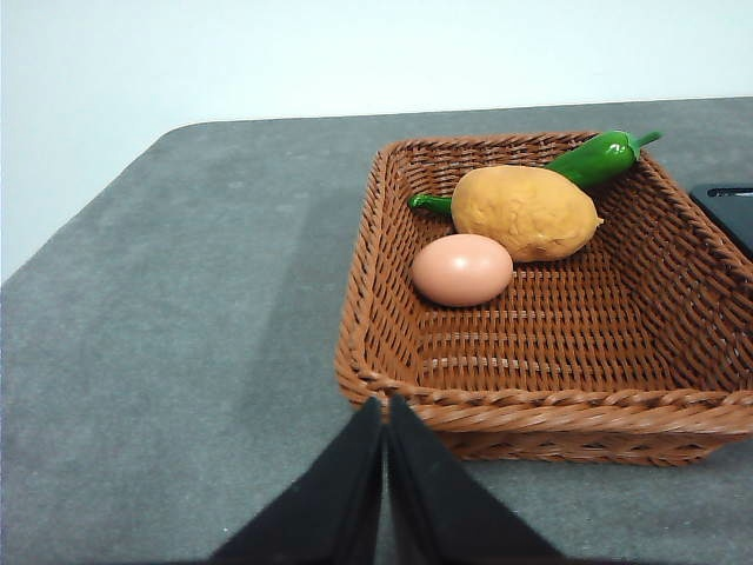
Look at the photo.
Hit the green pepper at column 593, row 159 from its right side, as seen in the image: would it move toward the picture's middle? yes
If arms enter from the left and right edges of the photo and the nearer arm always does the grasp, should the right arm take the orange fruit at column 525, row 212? yes
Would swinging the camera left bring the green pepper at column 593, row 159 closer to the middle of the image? no
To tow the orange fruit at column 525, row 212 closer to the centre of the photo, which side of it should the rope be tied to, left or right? left
